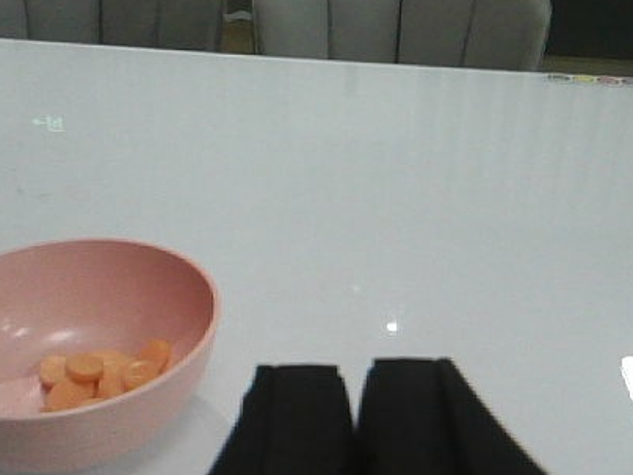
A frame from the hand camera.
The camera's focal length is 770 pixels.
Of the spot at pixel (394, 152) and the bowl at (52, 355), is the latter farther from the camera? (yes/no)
no
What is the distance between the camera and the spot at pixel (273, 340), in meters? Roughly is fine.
around 0.42 m
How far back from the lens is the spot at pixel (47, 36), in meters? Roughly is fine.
around 1.36 m
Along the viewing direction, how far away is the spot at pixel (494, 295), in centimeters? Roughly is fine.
around 47 cm
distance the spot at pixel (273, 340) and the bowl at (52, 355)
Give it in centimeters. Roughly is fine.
around 11 cm
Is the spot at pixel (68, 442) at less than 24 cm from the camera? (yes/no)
no
